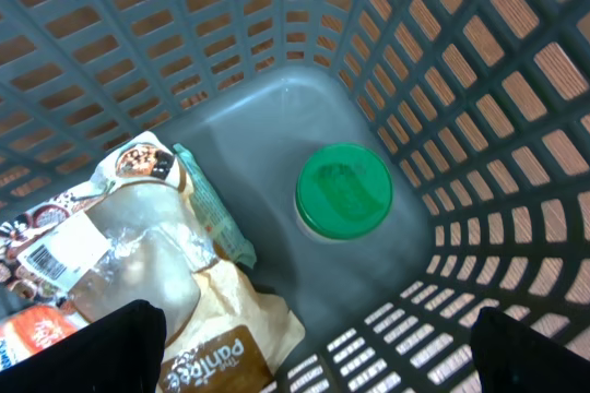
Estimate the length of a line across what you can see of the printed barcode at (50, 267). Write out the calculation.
True span ~ 2.3 cm
Edge pixels: (34, 251), (59, 276)
Span in pixels = sqrt((59 - 34)**2 + (276 - 251)**2) = 35 px
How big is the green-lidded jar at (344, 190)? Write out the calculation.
True span ~ 6.7 cm
Edge pixels: (344, 143), (344, 240)
Span in pixels = 240 - 143 = 97 px
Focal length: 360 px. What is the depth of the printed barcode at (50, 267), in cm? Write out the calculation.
Depth = focal length * true span / span in pixels = 360 * 2.3 / 35 = 23.7 cm
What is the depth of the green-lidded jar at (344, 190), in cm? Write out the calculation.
Depth = focal length * true span / span in pixels = 360 * 6.7 / 97 = 24.9 cm
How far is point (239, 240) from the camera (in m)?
0.280
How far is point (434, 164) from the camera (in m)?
0.271
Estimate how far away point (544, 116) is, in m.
0.171
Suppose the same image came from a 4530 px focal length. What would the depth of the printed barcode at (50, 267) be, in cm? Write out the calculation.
Depth = focal length * true span / span in pixels = 4530 * 2.3 / 35 = 297.7 cm
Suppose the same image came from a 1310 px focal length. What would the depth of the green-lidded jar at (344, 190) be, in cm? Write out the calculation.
Depth = focal length * true span / span in pixels = 1310 * 6.7 / 97 = 90.5 cm
